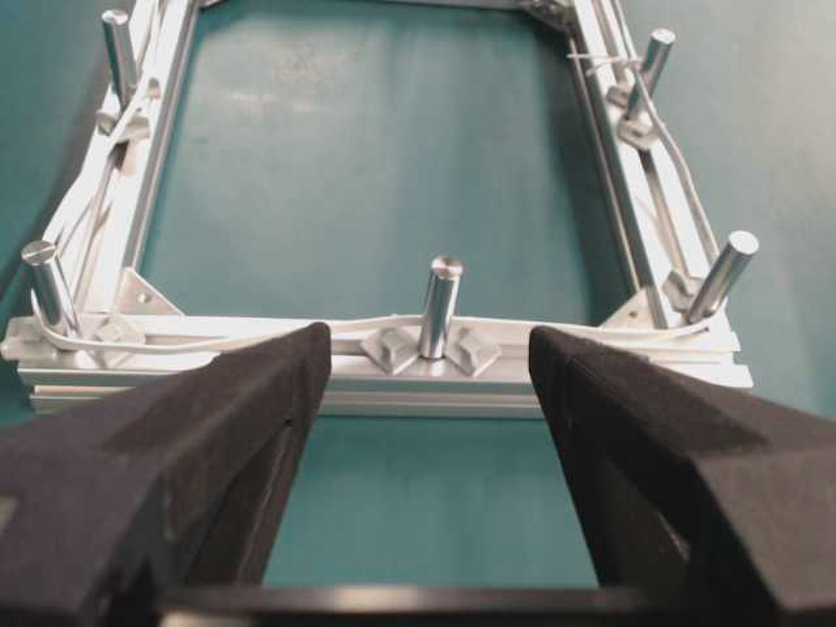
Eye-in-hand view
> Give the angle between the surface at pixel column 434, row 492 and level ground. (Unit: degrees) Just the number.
0
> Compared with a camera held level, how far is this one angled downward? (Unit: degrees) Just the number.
51
